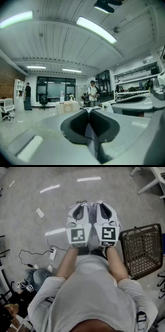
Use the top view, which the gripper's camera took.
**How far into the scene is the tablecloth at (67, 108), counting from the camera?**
About 5.0 feet from the camera.

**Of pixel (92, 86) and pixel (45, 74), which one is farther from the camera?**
Probably pixel (45, 74).

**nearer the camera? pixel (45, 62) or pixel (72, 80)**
Looks like pixel (45, 62).

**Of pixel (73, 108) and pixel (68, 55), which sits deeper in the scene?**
My answer is pixel (68, 55).

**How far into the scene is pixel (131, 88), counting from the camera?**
The camera is 4.6 feet from pixel (131, 88).

